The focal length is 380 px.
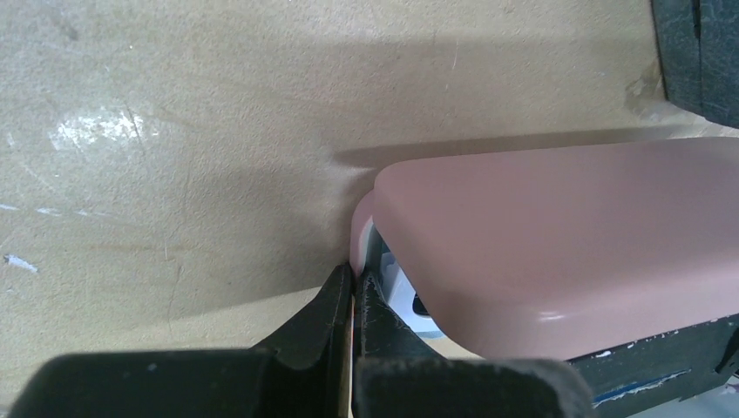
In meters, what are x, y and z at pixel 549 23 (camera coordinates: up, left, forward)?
(0.062, -0.057, 0.122)

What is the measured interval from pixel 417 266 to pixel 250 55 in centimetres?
7.1

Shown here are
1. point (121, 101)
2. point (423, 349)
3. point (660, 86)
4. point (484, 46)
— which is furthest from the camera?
point (660, 86)

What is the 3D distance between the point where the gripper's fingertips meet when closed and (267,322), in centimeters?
4.1

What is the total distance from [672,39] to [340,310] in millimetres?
148

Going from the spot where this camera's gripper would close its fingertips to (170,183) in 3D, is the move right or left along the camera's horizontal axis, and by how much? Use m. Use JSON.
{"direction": "left", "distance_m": 0.053}

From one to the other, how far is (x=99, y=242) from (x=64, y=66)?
2.01 inches

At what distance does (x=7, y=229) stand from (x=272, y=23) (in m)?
0.09

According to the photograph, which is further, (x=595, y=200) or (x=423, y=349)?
(x=595, y=200)

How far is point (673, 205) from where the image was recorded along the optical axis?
95 millimetres

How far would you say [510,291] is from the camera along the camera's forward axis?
64 mm

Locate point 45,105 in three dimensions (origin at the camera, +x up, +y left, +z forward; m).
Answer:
(0.026, 0.081, 0.090)

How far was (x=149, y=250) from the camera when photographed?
0.389 ft

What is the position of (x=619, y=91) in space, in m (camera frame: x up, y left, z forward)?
(0.048, -0.096, 0.147)

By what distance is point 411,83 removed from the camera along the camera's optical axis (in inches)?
4.63

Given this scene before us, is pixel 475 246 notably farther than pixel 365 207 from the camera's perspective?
No

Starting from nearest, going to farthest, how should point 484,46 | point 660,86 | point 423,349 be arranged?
point 423,349, point 484,46, point 660,86

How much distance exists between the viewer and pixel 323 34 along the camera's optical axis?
102 millimetres

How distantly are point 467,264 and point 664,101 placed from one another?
5.85 inches

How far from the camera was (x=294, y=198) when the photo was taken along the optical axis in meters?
0.13

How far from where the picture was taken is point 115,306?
0.410ft

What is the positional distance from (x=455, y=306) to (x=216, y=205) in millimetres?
84

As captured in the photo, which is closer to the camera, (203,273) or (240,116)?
(240,116)

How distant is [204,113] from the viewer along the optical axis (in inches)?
4.05

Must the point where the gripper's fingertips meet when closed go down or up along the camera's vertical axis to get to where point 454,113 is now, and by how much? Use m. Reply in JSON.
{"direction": "up", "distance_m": 0.058}

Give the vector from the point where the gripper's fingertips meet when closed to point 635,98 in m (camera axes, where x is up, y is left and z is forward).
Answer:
(0.071, -0.114, 0.003)

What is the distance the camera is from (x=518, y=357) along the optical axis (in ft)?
0.23
